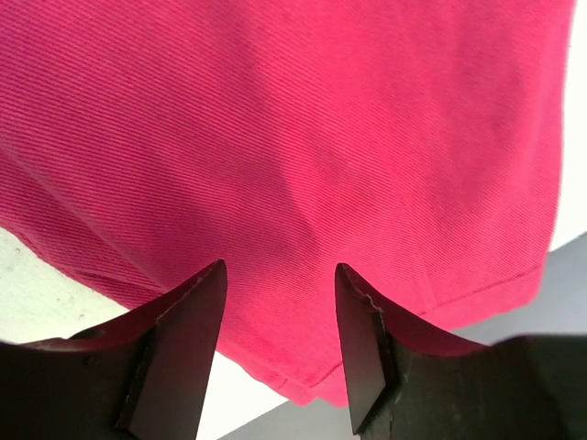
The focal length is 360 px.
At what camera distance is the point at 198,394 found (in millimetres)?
105

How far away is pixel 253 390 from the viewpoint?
0.817 feet

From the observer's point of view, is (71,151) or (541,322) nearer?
(71,151)

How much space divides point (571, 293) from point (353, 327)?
0.285 meters

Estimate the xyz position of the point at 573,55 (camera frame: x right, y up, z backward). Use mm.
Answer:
(133, 81, -169)

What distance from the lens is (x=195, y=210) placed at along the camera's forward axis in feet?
0.495

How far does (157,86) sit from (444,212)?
144 millimetres

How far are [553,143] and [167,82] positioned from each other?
185 millimetres

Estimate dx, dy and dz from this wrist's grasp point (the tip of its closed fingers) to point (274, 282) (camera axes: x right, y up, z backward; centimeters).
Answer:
(-0.3, -1.2, -3.1)

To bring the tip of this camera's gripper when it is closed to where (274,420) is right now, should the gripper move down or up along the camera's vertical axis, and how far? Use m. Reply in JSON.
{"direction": "down", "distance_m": 0.140}

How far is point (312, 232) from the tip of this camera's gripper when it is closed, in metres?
0.032

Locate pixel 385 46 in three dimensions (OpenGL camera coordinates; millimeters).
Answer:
(35, 69, -137)

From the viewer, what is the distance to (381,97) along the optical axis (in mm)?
149

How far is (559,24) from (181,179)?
0.170 m

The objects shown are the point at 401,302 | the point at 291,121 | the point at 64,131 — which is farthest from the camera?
the point at 401,302

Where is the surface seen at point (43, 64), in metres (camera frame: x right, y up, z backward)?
(-0.073, 0.047, -0.104)

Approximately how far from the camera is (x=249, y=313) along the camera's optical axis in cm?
18.2

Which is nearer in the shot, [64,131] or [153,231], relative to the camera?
[64,131]

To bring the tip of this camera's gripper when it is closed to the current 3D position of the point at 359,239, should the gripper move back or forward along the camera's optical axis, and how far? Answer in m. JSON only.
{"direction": "forward", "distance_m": 0.034}

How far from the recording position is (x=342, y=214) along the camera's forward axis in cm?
17.4

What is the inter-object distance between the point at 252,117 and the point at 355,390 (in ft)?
0.327

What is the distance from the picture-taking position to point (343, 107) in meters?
0.146

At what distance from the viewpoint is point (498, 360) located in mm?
36

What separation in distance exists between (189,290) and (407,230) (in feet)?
0.404

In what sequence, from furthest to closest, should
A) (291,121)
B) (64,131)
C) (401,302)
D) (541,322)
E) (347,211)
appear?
1. (541,322)
2. (401,302)
3. (347,211)
4. (291,121)
5. (64,131)

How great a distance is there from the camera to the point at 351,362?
0.323ft
